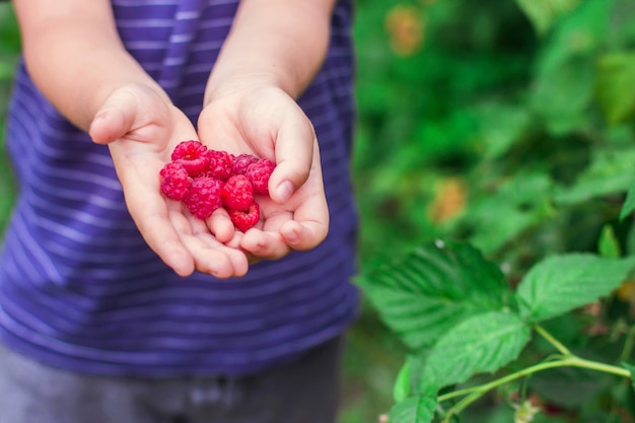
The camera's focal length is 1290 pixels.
Query: Quick one: is the green leaf at pixel (434, 290) under 2 centimeters wide? True or false?
Result: false
Query: i need the depth for the plant stem at pixel (528, 371)
Answer in cm.
Result: 62.8 centimeters
Query: Could you tell me whether the red raspberry at pixel (204, 197) would fit into a gap 5 centimeters wide? True or false?
Result: true
